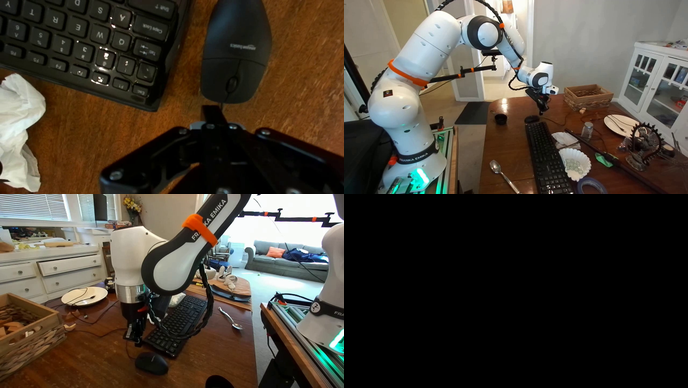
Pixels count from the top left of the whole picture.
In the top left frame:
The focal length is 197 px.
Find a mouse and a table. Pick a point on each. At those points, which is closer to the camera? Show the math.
Mouse: pixel (236, 43), depth ≈ 16.7 cm
Table: pixel (88, 134), depth ≈ 22.3 cm
Comparison: 16.7 < 22.3
Answer: mouse
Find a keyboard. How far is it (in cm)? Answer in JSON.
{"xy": [107, 35], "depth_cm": 16.9}
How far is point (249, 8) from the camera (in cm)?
17.0
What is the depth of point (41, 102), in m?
0.196
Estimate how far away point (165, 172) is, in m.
0.109
